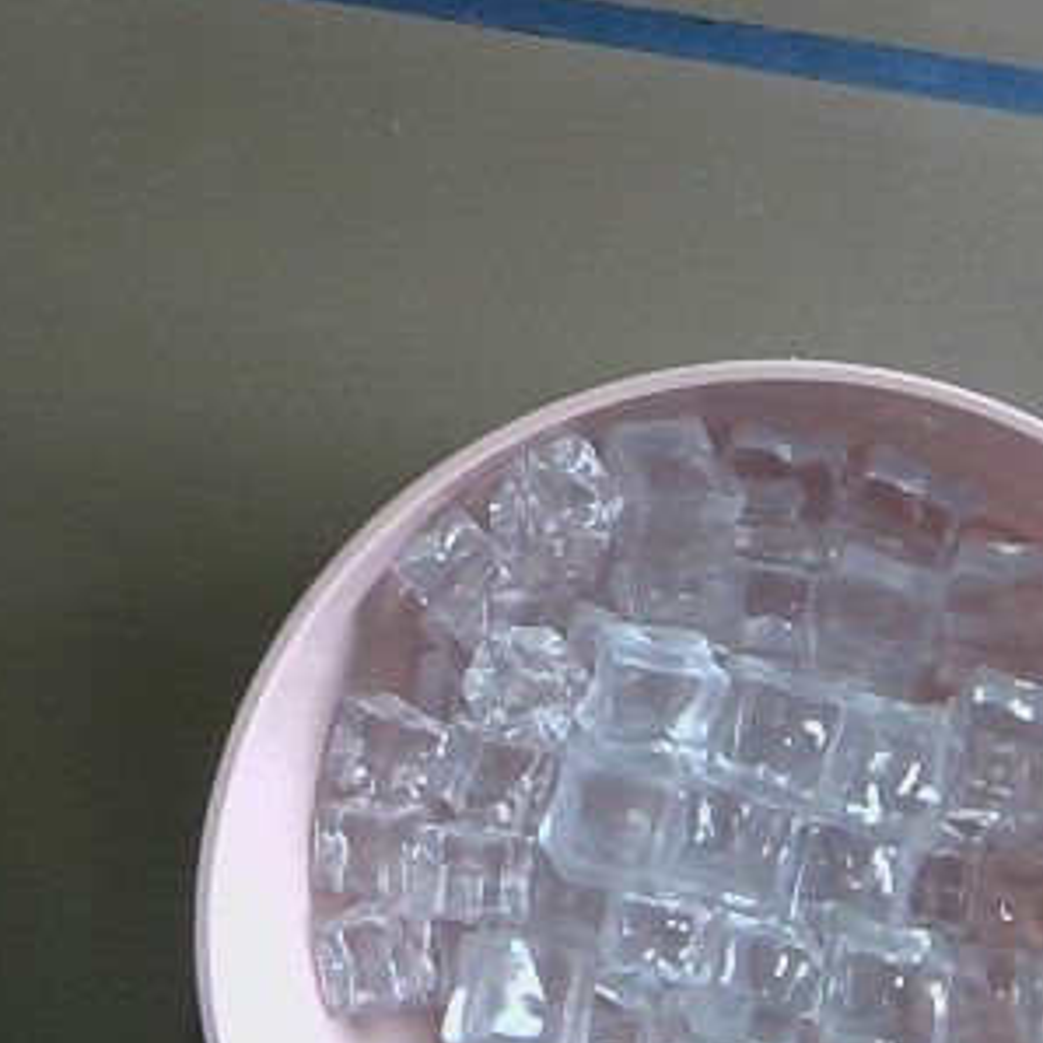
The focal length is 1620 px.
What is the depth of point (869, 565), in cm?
32.4
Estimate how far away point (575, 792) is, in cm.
32.6
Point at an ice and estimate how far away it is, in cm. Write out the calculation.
Position in the image: (383, 743)
Endpoints: (328, 739), (443, 753)
Size in pixels = √((443 - 328)² + (753 - 739)²) = 116 px
Actual size ≈ 2.4 cm
Distance from the camera = focal length × actual size / size in pixels = 1620 × 2.4 / 116 = 33.5 cm
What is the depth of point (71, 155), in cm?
37.8
